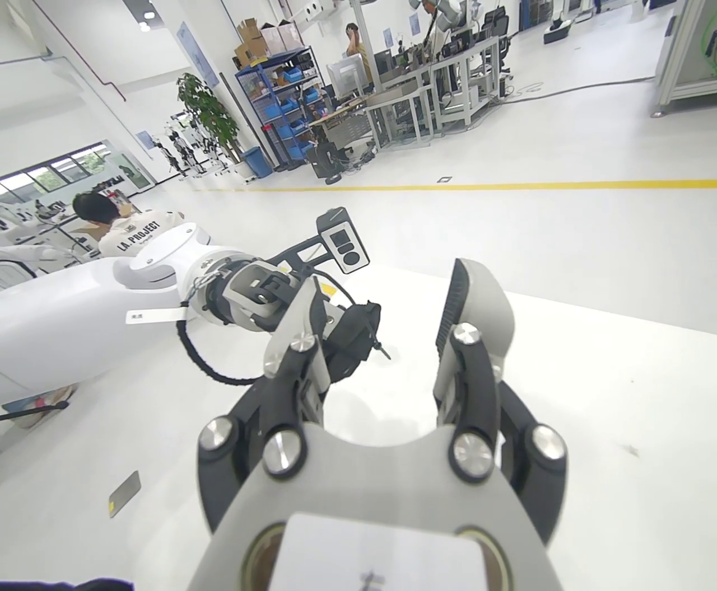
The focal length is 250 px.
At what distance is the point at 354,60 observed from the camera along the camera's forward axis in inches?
137.89

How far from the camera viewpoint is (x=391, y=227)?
215.9cm

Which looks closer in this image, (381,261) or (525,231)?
(525,231)

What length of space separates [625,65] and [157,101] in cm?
769.7

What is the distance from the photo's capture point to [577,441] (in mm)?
276

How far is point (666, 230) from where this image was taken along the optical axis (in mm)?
1238

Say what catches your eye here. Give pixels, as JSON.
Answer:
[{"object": "thin black zip tie", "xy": [375, 337]}]

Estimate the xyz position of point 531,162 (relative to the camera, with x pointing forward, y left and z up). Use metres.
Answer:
(2.190, -1.329, 1.007)

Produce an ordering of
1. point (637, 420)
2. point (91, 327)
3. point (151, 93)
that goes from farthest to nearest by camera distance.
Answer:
point (151, 93) > point (637, 420) > point (91, 327)

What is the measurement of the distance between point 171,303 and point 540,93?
4749 mm

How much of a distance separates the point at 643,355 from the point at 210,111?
5892 mm

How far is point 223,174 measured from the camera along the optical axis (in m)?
5.316

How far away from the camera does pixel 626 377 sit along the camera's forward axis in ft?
0.994

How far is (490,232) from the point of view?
168.6 cm

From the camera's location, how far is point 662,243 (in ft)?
3.912

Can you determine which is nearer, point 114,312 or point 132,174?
point 114,312

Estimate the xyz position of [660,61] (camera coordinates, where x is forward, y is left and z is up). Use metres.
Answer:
(2.096, -2.384, 1.826)

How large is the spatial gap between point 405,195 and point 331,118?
6.379 ft
